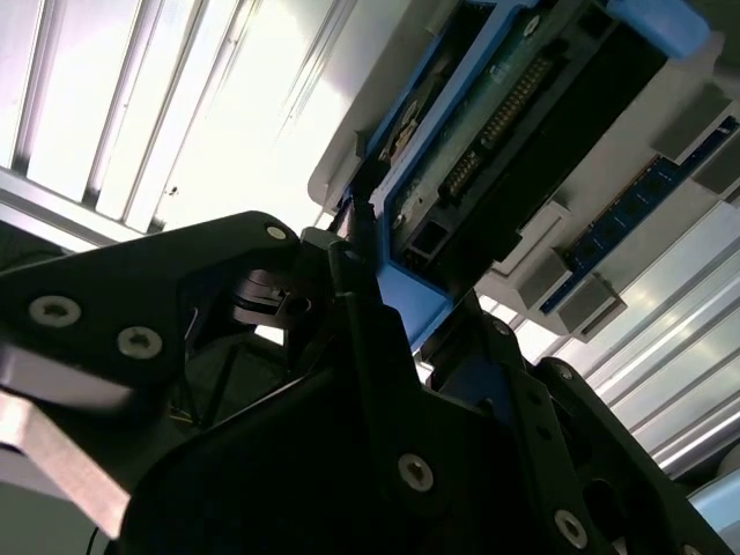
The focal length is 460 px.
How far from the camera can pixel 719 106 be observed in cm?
21.9

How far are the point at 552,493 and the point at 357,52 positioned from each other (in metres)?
0.220

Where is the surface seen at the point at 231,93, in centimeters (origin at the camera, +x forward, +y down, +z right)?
(24.2, -9.7, -7.2)

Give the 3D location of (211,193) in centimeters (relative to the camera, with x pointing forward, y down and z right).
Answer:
(27.3, -4.9, -9.3)

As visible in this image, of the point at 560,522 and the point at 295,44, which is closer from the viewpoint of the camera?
the point at 560,522

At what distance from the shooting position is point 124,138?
0.255 metres

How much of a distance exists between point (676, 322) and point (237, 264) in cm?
34.0

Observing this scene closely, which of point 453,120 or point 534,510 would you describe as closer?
point 534,510

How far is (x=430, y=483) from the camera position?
0.063 metres

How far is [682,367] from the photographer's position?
34.6 cm

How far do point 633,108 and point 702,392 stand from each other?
252mm

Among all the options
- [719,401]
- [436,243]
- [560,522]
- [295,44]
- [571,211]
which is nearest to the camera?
[560,522]

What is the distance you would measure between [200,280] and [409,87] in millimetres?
162

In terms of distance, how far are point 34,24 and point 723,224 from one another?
402 mm

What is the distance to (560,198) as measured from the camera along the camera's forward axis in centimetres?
26.4

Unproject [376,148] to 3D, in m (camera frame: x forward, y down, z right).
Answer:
(0.212, -0.059, 0.004)

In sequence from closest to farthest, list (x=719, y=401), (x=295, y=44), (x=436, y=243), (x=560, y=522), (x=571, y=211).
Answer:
(x=560, y=522), (x=436, y=243), (x=295, y=44), (x=571, y=211), (x=719, y=401)

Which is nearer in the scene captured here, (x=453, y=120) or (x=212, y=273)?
(x=212, y=273)

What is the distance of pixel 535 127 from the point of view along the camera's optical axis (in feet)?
0.318

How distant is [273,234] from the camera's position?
0.346 ft

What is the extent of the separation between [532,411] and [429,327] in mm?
39

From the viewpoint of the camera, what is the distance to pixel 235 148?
0.848ft

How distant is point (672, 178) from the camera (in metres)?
0.234
